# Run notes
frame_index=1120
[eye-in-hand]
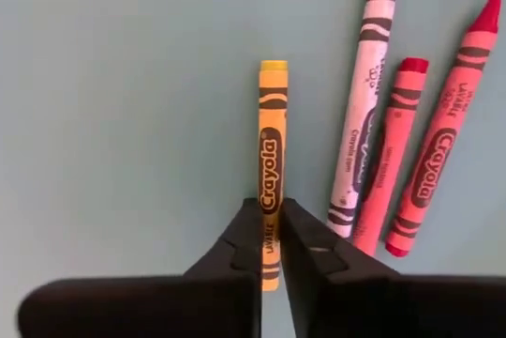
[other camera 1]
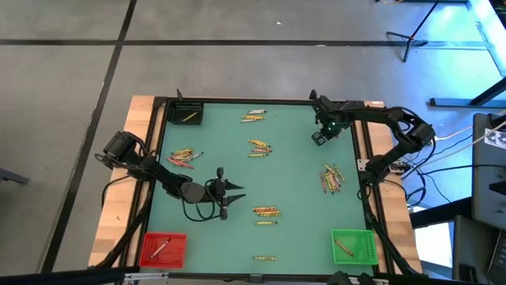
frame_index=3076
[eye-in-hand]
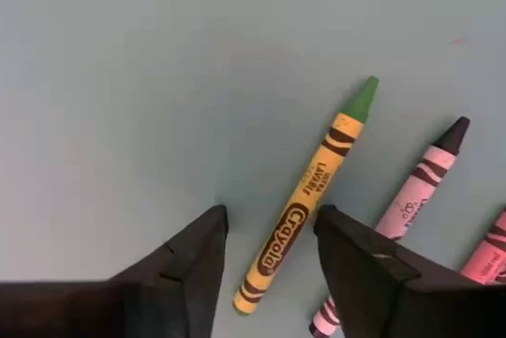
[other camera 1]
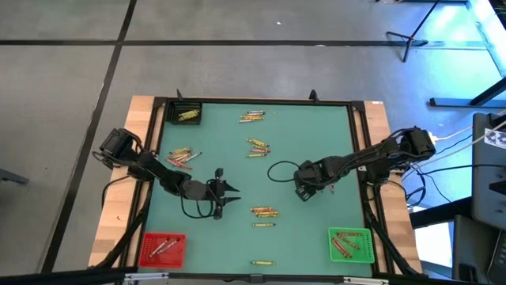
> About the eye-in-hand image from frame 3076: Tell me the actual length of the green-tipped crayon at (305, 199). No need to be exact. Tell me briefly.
Somewhere around 9 cm.
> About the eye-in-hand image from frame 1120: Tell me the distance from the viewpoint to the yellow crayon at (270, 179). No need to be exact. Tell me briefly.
Looks like 10 cm.
